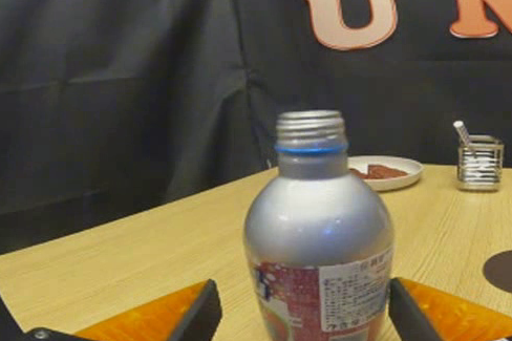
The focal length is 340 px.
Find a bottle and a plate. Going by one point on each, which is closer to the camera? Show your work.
Bottle: pixel (319, 219), depth ~ 14.1 cm
Plate: pixel (361, 162), depth ~ 85.0 cm
Comparison: 14.1 < 85.0
Closer to the camera: bottle
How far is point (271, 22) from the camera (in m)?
1.22
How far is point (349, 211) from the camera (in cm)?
14.3
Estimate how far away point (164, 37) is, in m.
1.07
